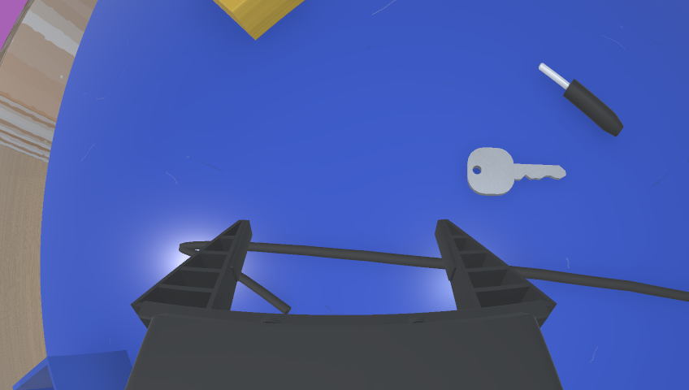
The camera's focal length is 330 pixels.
Operator: Tell me how far it is between the plug near (587, 102) and the key near (503, 171). In cm, please.
Robot: 5.5 centimetres
Operator: Tell me the distance from the camera to the surface at (184, 146). In cm, please.
Robot: 19.2 centimetres
Operator: quick q: the surface at (340, 2) under 30 centimetres from the cam? Reply YES or NO.
Robot: YES
Operator: The surface at (341, 100) is how far from the surface at (595, 167), in cm?
Robot: 13.0 centimetres
Operator: Find the distance between the key near (503, 171) and the camera. In cm, please.
Robot: 13.0 centimetres
Operator: distance camera the plug near (587, 102)
In cm, please.
Robot: 11.8 centimetres
Operator: Relative to the camera, is the surface at (595, 167) nearer than the surface at (341, 100)? Reply YES or NO.
Robot: YES
